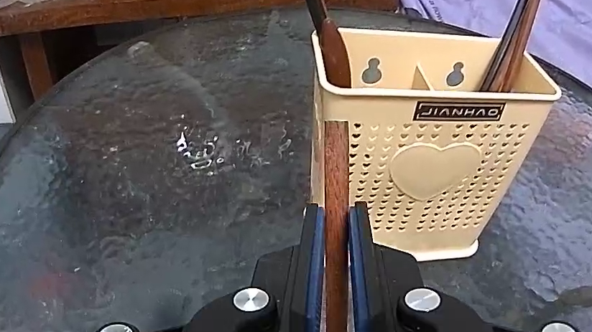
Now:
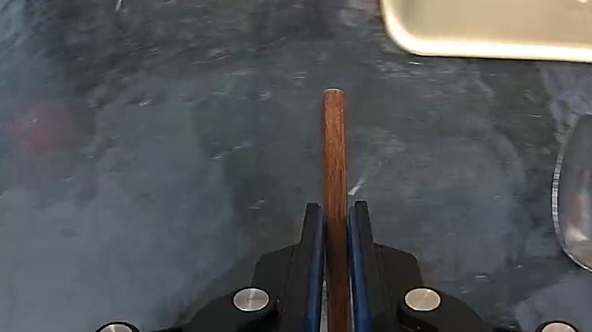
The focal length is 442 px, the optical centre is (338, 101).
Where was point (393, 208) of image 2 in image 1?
out of view
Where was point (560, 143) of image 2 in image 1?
hidden
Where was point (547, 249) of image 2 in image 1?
out of view
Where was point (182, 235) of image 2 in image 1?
out of view
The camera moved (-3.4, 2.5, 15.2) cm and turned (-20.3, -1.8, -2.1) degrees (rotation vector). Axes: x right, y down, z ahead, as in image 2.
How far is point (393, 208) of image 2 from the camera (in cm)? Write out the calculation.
Same point in image 1: out of view, so can't triangulate
Depth ≈ 14.0 cm
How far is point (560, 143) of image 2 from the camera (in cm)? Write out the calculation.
Same point in image 1: hidden, so can't triangulate
Depth ≈ 16.2 cm
